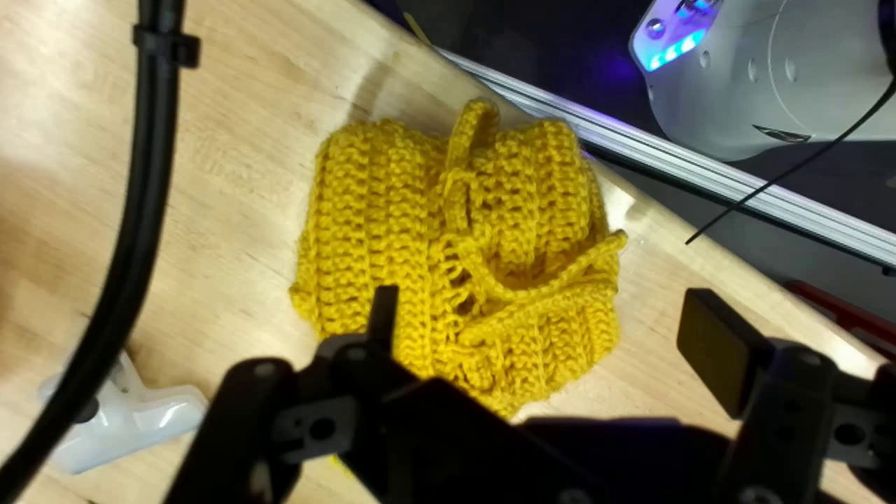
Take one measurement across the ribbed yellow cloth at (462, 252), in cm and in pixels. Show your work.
True size: about 15.4 cm
Opposite edges: (306, 221), (616, 283)
Size in the image = sqrt((616 - 306)^2 + (283 - 221)^2) = 316 px
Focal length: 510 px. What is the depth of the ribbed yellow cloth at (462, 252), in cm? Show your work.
Depth = focal length * true size / size in the image = 510 * 15.4 / 316 = 24.9 cm
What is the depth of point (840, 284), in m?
1.37
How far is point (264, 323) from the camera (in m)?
0.30
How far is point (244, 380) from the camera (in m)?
0.10
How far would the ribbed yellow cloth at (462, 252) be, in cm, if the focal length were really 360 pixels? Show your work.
Depth = focal length * true size / size in the image = 360 * 15.4 / 316 = 17.5 cm
